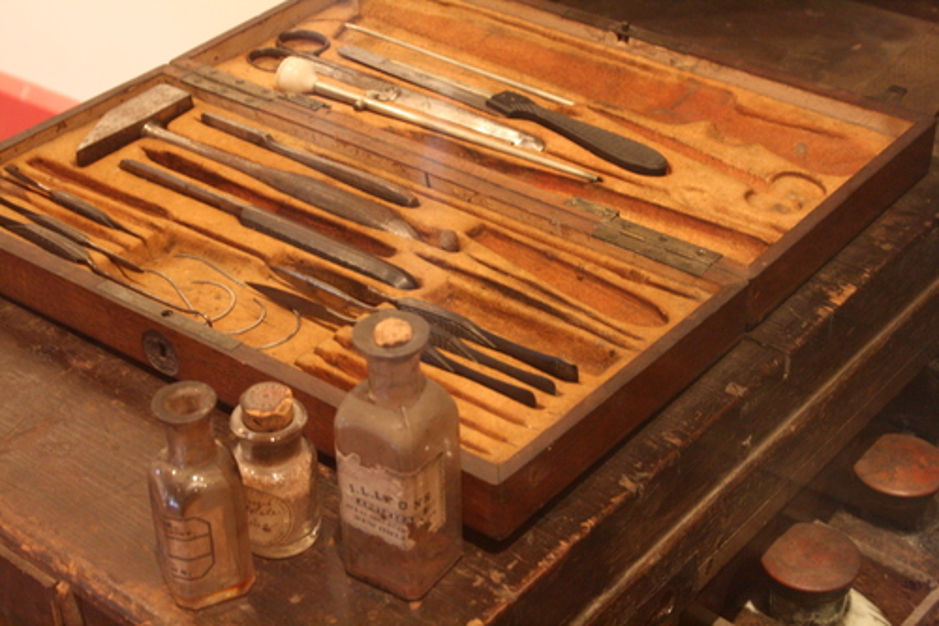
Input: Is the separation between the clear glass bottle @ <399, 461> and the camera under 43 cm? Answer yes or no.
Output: No.
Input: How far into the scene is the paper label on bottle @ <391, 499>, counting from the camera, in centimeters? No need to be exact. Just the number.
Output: 86
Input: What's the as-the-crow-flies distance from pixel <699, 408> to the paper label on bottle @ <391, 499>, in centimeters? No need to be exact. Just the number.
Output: 21
